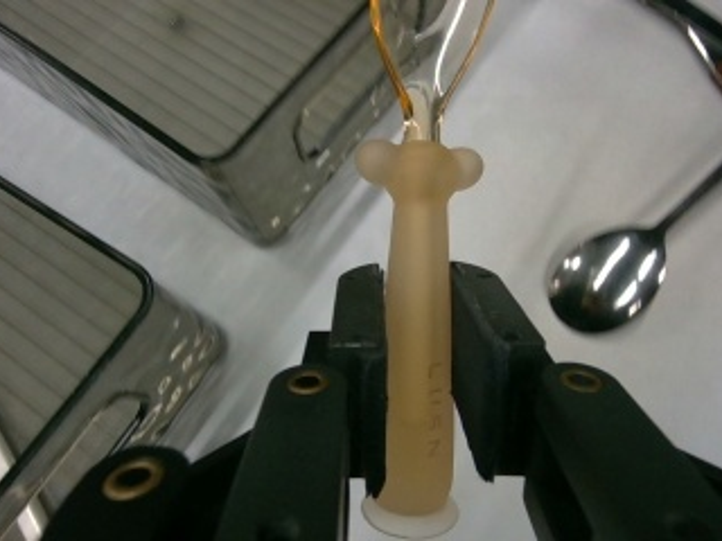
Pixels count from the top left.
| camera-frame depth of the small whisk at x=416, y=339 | 9cm |
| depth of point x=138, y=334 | 14cm |
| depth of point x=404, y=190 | 9cm |
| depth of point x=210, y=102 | 25cm |
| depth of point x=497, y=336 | 7cm |
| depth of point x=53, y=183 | 25cm |
